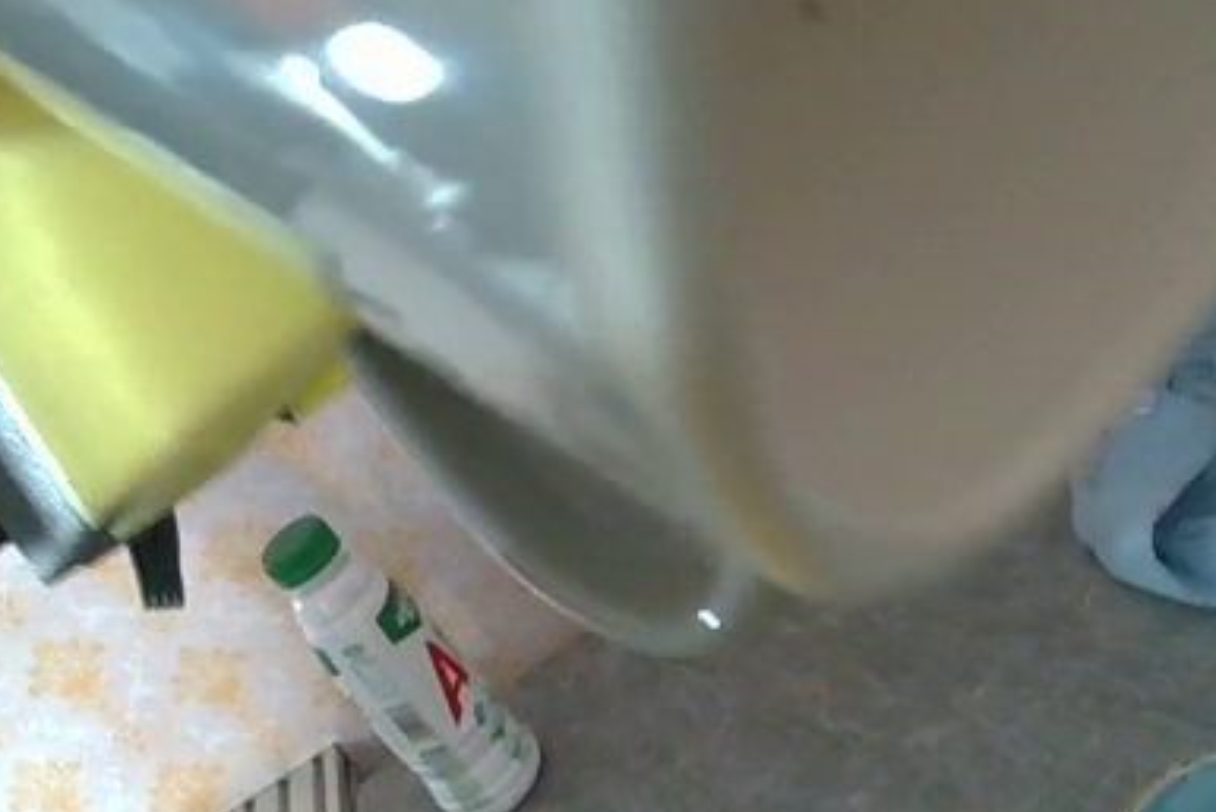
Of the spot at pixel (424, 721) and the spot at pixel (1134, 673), the spot at pixel (424, 721) is higher.
